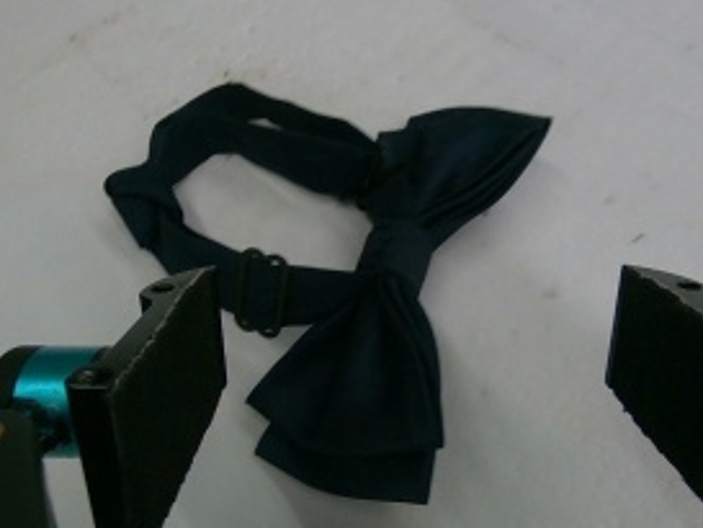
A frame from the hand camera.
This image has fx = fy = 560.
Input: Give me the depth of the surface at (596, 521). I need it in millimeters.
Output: 126 millimeters
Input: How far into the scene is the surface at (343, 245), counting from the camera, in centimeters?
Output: 17.1 centimeters
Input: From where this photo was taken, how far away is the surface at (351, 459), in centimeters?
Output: 13.0 centimeters
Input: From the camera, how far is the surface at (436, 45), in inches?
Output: 8.3 inches
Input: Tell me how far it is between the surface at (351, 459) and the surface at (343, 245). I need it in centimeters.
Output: 6.5 centimeters
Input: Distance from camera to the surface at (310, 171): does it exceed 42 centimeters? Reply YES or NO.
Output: NO
